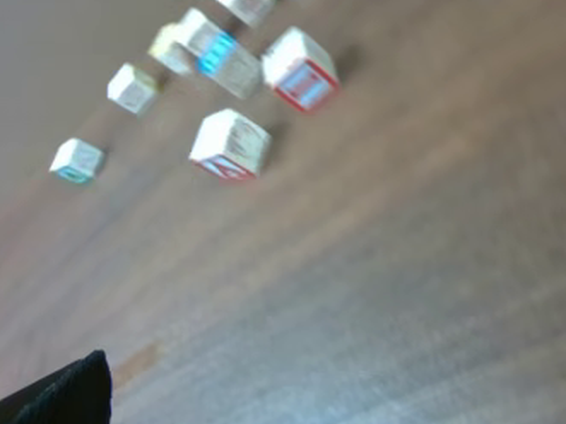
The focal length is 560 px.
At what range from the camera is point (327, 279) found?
25.5 cm

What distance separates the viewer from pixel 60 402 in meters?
0.09

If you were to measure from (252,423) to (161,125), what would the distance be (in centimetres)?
30.6

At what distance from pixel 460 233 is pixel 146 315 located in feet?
0.73

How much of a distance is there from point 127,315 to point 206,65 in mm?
175

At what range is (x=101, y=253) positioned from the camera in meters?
0.46

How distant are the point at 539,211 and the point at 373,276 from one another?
0.250 ft

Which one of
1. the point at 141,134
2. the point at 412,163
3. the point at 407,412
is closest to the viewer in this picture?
the point at 407,412

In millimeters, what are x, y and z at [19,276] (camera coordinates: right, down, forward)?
(-247, 60, 582)

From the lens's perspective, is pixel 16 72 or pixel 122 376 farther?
pixel 16 72

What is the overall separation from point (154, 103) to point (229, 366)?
0.32 meters

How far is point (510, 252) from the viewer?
189 mm

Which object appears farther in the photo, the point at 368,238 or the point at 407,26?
the point at 407,26

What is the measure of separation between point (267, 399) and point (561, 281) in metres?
0.14

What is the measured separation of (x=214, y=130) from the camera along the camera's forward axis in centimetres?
33.9

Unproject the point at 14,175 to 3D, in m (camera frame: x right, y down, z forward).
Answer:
(-0.322, -0.046, 0.739)

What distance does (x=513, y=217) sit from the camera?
194mm

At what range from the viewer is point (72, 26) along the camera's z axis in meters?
0.59

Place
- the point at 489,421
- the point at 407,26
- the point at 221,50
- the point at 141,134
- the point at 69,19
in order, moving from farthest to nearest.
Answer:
the point at 69,19
the point at 141,134
the point at 221,50
the point at 407,26
the point at 489,421

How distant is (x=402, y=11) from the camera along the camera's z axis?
303 millimetres

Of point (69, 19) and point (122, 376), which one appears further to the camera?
point (69, 19)

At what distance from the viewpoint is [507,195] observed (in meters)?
0.20

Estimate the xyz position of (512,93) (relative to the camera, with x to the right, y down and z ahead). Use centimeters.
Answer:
(9.6, -5.0, 21.9)
